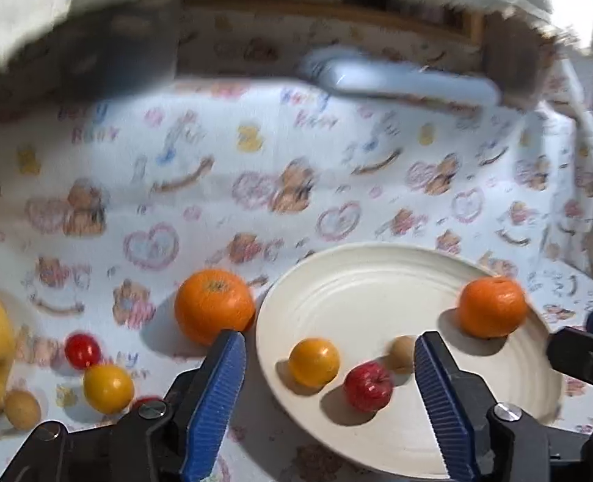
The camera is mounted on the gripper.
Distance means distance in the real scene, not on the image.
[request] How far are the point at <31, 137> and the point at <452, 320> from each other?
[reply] 29.5cm
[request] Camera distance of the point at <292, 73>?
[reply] 26.5cm
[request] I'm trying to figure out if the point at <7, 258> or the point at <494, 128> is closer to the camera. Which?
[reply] the point at <7, 258>
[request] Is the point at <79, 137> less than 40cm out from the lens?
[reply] yep
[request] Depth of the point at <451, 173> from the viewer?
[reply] 28.7cm
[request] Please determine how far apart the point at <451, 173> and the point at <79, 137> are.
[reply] 27.1cm
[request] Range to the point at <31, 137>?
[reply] 16.3cm
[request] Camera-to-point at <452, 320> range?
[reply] 24.9cm
